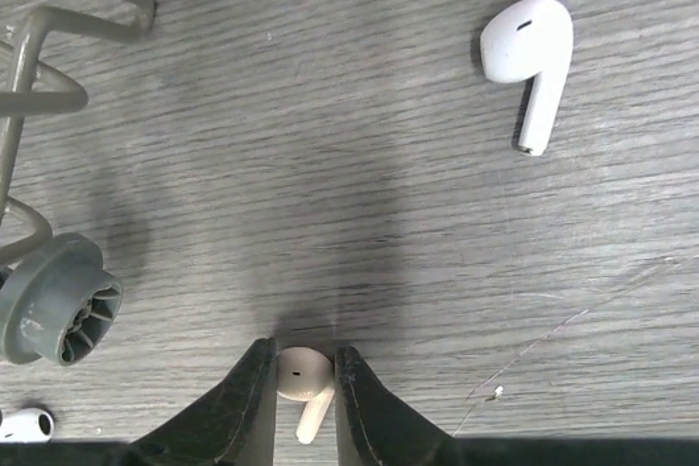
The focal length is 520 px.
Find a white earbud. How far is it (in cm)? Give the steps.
Pixel: (528, 40)
Edges: (486, 76), (566, 76)
Apparent size = 566 - 486 = 80 px
True size ~ 1.7 cm
Distance = focal length * true size / apparent size = 520 * 1.7 / 80 = 11.1 cm
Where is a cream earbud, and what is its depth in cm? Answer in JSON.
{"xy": [27, 425], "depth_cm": 17.6}
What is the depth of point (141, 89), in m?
0.13
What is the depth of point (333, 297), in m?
0.14
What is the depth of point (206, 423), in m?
0.09
